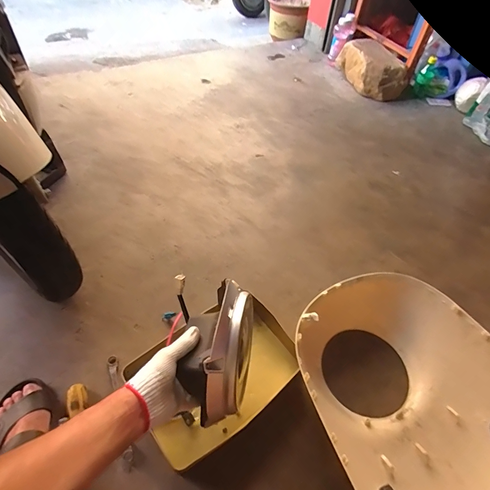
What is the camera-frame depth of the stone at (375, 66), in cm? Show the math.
Opposite edges: (342, 47), (401, 93)
Real span across the line of sight: about 33.4 cm
Span in the image = sqrt((401 - 342)^2 + (93 - 47)^2) = 75 px
Focal length: about 330 px
Distance = focal length * real span / span in the image = 330 * 33.4 / 75 = 147.0 cm
